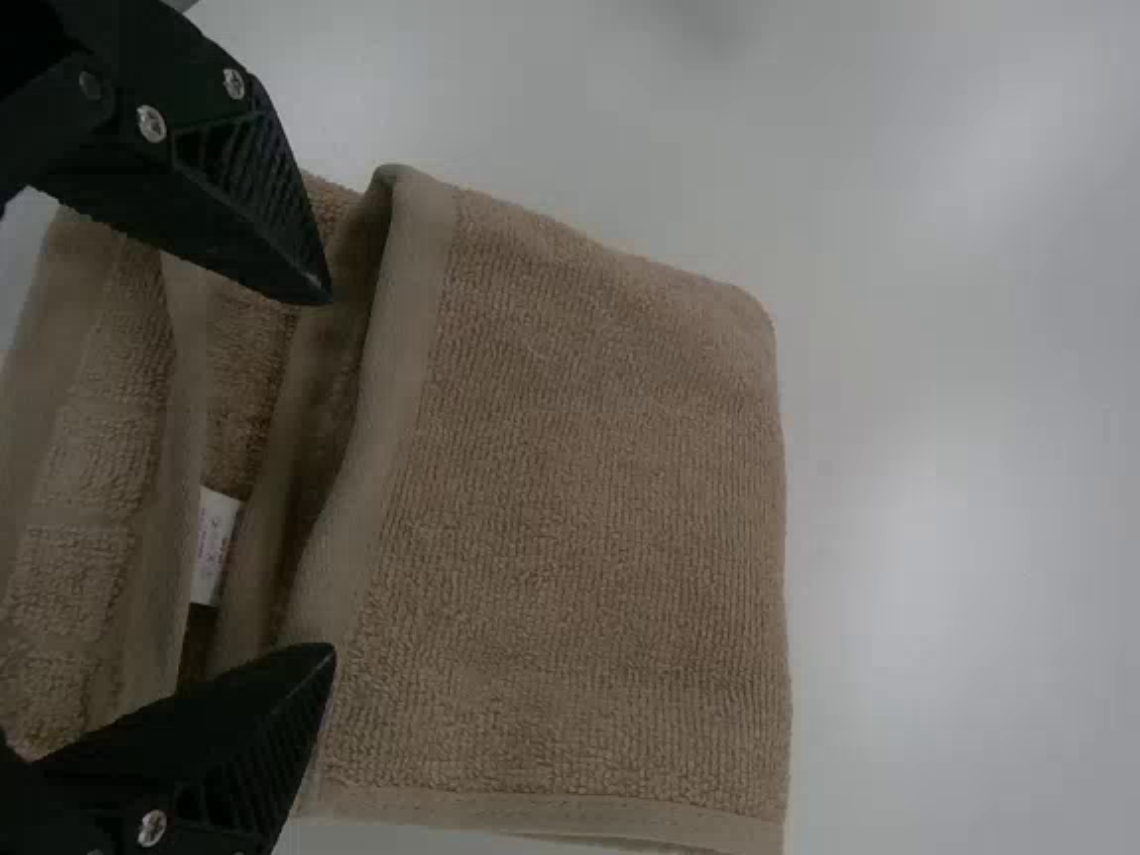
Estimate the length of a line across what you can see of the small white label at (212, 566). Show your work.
Actual span: about 2.9 cm
Endpoints: (208, 606), (220, 493)
Span in pixels = sqrt((220 - 208)^2 + (606 - 493)^2) = 114 px
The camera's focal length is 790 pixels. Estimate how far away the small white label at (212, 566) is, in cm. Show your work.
Distance = focal length * actual span / span in pixels = 790 * 2.9 / 114 = 20.1 cm
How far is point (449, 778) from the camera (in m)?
0.186
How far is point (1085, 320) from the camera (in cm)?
44.1
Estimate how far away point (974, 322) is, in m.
0.399
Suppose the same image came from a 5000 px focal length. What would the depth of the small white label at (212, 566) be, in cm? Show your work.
Distance = focal length * actual span / span in pixels = 5000 * 2.9 / 114 = 127.2 cm
